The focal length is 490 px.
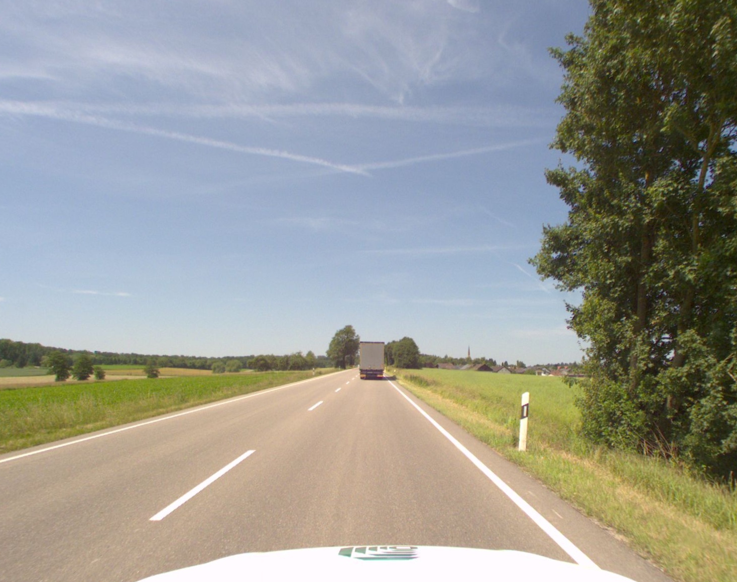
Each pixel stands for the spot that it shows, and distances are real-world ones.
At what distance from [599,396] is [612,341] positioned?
1210mm

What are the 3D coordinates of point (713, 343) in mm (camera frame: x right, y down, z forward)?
(5441, 842, 7613)

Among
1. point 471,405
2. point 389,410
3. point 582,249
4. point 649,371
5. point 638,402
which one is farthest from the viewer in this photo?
point 471,405

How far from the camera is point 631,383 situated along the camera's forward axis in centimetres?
976

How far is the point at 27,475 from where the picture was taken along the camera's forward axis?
21.9 ft

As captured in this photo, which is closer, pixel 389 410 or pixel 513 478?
pixel 513 478

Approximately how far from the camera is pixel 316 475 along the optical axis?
21.2 ft

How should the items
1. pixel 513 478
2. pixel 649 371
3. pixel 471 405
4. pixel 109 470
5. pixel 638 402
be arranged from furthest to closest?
pixel 471 405 > pixel 649 371 > pixel 638 402 > pixel 109 470 > pixel 513 478

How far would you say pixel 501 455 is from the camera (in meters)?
8.04

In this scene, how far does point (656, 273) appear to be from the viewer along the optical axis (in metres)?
8.89

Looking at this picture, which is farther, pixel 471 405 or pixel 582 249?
pixel 471 405

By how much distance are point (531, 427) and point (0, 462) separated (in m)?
11.9

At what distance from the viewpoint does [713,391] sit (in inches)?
298

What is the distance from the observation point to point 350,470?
6687mm

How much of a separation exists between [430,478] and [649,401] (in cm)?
510

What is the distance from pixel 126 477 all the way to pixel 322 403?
12877mm

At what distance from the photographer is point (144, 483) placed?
6.18 m

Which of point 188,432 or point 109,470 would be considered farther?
point 188,432

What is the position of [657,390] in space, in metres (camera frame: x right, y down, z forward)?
(5.39, 1.85, 8.86)

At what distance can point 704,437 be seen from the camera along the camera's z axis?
752 centimetres

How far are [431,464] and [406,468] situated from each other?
19.2 inches

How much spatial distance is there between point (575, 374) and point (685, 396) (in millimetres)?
4281

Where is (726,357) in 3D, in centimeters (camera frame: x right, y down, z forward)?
(539, 101, 721)
